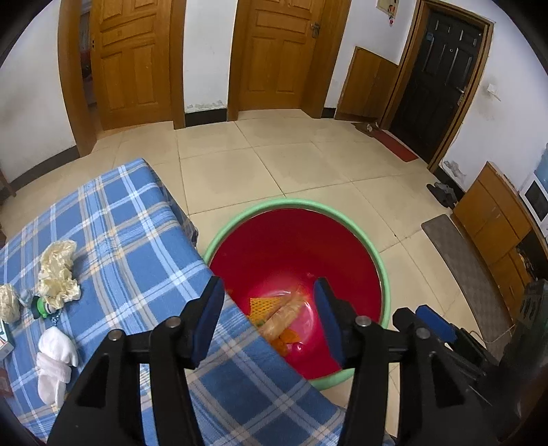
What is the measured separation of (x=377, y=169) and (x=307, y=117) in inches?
35.80

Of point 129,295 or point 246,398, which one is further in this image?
point 129,295

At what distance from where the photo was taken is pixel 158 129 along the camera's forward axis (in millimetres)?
1416

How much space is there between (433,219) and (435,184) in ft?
1.822

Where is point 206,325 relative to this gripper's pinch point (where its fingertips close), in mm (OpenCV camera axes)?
(-29, 9, -47)

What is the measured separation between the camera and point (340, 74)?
1.575 m

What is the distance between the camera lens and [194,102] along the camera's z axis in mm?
1343

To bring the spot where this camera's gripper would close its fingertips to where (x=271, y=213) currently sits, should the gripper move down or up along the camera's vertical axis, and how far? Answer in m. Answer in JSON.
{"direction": "up", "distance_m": 0.054}

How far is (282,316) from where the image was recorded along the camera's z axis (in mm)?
393

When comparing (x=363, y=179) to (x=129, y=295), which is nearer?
(x=129, y=295)

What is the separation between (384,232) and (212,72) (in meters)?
1.582

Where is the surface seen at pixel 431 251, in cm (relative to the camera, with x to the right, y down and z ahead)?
(96.1, 14.5, 99.5)

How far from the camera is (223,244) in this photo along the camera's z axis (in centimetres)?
27.3

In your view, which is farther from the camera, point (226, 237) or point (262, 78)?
point (262, 78)

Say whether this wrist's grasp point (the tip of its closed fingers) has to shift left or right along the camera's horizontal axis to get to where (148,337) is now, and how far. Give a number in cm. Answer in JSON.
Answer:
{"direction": "left", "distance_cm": 5.1}

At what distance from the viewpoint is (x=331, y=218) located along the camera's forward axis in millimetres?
292

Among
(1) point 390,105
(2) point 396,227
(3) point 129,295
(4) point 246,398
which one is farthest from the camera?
(1) point 390,105

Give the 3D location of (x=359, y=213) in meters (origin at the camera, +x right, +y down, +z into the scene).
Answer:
(0.485, -0.075, 1.096)

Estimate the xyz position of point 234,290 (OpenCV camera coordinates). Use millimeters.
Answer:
(-72, 123, 391)

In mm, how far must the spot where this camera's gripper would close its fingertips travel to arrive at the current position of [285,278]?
328

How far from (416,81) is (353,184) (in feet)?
6.024

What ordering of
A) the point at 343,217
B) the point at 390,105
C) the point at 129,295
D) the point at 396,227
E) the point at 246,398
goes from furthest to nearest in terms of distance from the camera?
1. the point at 390,105
2. the point at 396,227
3. the point at 343,217
4. the point at 129,295
5. the point at 246,398

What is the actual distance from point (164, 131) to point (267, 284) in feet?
5.122

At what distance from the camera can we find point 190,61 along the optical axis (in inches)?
42.07

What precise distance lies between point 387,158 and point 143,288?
6.546 ft

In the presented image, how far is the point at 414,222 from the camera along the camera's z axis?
1130 millimetres

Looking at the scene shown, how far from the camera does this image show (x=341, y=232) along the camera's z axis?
297 mm
